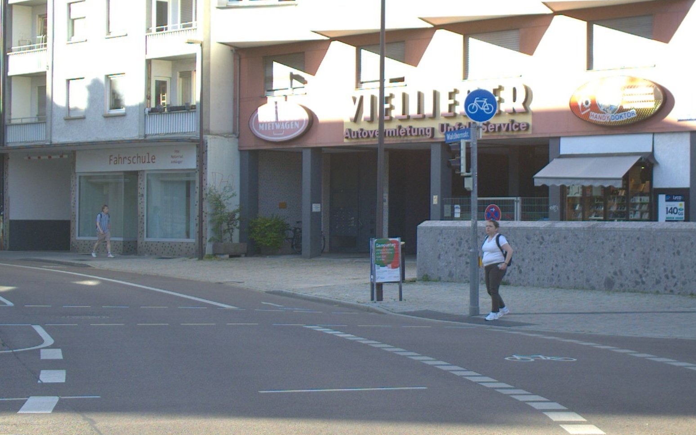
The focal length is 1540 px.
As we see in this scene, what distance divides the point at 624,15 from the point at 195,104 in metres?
18.8

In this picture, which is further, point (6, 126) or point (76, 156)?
point (6, 126)

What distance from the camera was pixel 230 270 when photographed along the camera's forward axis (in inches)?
1953

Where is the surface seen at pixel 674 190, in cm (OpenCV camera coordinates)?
(837, -70, 3965)

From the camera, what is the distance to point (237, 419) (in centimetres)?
1239

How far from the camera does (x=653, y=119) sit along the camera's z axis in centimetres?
3983

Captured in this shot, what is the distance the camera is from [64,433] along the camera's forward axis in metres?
11.3

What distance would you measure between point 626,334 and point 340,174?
29.3 m

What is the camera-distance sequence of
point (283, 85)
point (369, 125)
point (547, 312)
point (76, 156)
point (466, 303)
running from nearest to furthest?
point (547, 312), point (466, 303), point (369, 125), point (283, 85), point (76, 156)

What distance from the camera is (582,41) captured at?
4176 cm

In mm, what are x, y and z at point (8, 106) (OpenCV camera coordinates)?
(-13889, -4526, 62989)

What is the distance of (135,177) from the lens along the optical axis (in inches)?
2140

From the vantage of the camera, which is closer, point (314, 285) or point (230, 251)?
point (314, 285)

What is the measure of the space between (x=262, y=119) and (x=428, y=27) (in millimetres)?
8281

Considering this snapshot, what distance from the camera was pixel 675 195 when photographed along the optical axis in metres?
39.6

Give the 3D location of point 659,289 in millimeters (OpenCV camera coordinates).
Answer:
(6312, 1449, 31395)

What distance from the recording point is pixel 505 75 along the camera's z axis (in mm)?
43894

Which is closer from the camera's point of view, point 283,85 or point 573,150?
point 573,150

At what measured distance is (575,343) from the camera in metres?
24.0

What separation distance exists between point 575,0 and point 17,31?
27.7 meters

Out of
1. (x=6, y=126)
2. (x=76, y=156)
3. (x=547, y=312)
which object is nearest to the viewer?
(x=547, y=312)

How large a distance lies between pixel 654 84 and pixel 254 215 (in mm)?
15903

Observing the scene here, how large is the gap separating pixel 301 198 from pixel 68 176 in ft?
40.6
